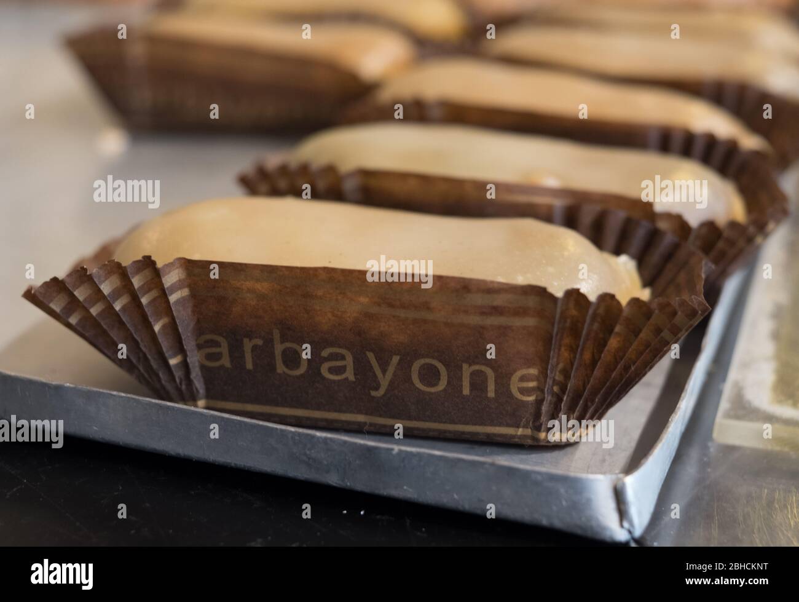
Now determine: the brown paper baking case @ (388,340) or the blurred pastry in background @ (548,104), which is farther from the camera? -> blurred pastry in background
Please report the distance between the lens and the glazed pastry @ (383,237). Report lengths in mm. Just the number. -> 315
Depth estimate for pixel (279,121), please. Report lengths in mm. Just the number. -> 551
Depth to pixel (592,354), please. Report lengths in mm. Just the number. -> 299
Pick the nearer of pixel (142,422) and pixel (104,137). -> pixel (142,422)
